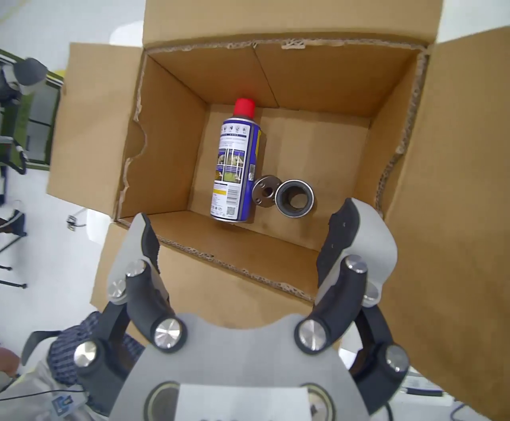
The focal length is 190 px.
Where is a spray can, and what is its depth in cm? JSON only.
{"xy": [240, 135], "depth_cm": 27.8}
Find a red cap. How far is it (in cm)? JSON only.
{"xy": [245, 107], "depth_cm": 29.4}
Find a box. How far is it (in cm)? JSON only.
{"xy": [372, 113], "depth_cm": 25.4}
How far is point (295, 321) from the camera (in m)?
0.061
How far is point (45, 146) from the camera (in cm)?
128.0
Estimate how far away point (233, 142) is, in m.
0.280
